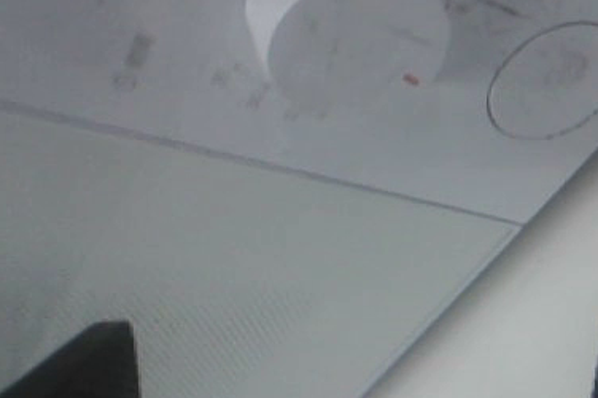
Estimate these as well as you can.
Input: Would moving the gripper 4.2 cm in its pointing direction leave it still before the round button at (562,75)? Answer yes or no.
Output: yes
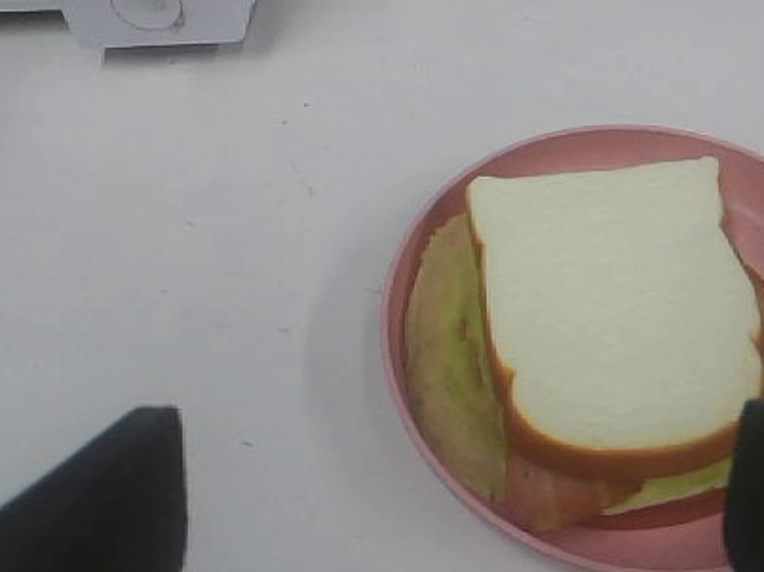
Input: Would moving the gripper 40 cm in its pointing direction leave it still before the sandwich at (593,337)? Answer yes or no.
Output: no
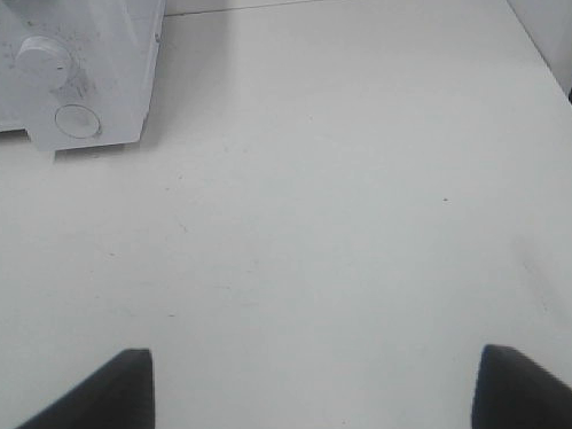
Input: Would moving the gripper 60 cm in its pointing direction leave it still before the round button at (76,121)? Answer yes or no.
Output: no
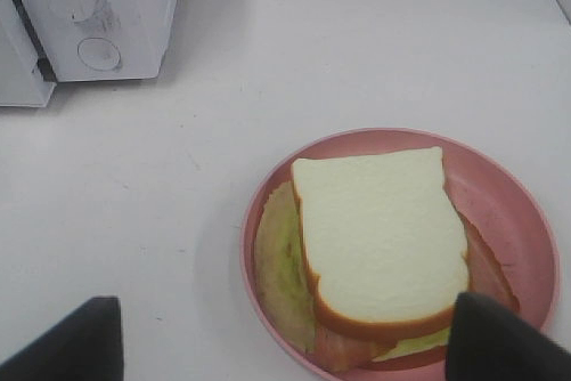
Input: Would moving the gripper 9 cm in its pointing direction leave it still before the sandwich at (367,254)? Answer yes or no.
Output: yes
